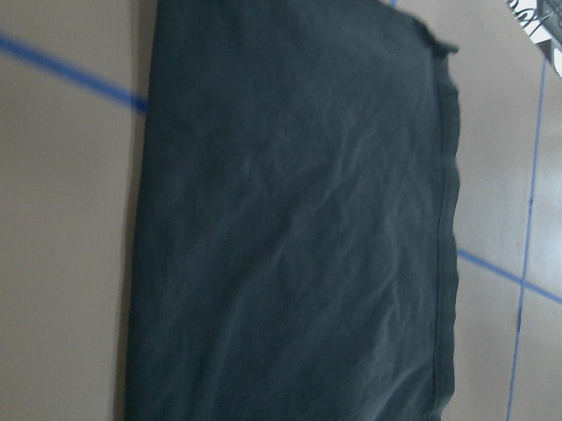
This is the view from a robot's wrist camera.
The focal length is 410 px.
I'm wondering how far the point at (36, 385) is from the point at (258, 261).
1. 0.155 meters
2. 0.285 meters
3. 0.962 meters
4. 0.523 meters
1
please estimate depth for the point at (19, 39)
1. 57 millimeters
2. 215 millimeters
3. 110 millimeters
2
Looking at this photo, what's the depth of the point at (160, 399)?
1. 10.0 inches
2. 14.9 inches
1
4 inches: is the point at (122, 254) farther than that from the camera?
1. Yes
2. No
1
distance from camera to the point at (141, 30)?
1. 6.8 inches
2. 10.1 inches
2
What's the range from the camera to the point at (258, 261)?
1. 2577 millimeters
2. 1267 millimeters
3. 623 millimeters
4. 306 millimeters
4
